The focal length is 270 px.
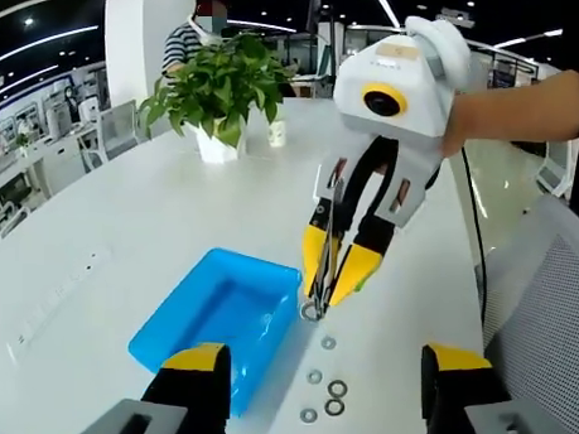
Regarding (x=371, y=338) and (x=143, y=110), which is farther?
(x=143, y=110)

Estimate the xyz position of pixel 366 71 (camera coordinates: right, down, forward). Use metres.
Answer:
(0.040, -0.082, 0.128)

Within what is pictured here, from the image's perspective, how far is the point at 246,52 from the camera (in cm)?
56.8

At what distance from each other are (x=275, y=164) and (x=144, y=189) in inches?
13.69

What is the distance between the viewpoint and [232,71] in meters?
0.516

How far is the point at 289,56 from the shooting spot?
5367mm

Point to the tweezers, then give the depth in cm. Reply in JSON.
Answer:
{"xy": [322, 288], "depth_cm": 17.5}

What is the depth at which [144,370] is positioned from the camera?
0.227 m

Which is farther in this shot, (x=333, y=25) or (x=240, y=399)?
(x=333, y=25)

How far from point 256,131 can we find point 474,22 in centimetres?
575.6

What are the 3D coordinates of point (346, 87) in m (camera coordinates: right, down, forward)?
(0.032, -0.079, 0.145)

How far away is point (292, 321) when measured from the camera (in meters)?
0.279

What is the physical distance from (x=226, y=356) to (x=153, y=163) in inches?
32.46

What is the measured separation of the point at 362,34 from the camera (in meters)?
4.794

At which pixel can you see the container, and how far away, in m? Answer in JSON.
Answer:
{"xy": [211, 318], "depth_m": 0.288}

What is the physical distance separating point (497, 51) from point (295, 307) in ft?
21.110

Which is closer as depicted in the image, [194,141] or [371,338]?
[371,338]

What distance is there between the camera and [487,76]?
3.851 meters

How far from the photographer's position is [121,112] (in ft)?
6.605
